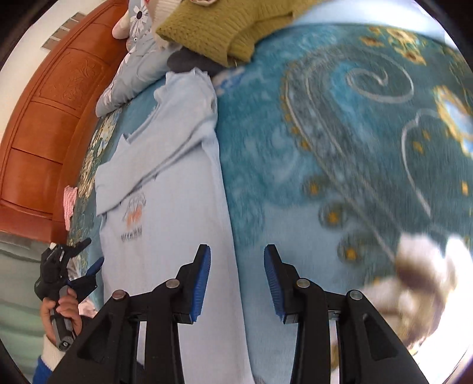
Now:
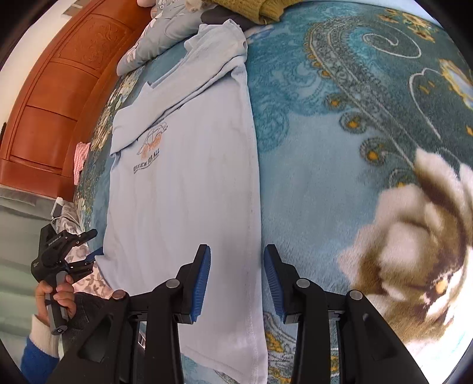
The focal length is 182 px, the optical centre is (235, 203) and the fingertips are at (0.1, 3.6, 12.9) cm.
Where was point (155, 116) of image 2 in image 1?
[134, 182]
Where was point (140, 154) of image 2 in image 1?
[125, 221]
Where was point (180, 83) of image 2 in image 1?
[154, 144]
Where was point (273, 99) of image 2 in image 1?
[247, 183]
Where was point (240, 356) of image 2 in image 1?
out of view
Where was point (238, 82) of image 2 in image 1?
[209, 157]
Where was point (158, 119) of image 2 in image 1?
[137, 186]
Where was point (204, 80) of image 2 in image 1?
[176, 146]
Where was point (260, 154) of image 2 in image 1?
[238, 253]
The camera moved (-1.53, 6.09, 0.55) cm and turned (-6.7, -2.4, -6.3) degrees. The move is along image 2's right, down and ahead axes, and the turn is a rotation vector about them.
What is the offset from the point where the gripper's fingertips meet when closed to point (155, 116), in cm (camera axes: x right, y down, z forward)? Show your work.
In image 1: (134, 182)
Lens distortion: too large to triangulate
Depth by eye ~ 24.7 cm
Right of the camera ~ -12.8 cm
Down from the camera ~ -13.9 cm
From the fingertips = (right, down, depth) - fingertips = (-12.8, -13.9, 24.7) - (0.1, 3.6, 12.9) = (-12.9, -17.5, 11.8) cm
If I closed now, would that point be between the fingertips? no
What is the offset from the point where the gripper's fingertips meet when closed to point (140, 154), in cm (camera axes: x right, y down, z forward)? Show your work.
In image 1: (125, 221)
Lens distortion: too large to triangulate
Depth by eye ~ 25.8 cm
Right of the camera ~ -15.3 cm
Down from the camera ~ -8.0 cm
From the fingertips = (right, down, depth) - fingertips = (-15.3, -8.0, 25.8) - (0.1, 3.6, 12.9) = (-15.4, -11.6, 12.9) cm
If I closed now, would that point be between the fingertips? no
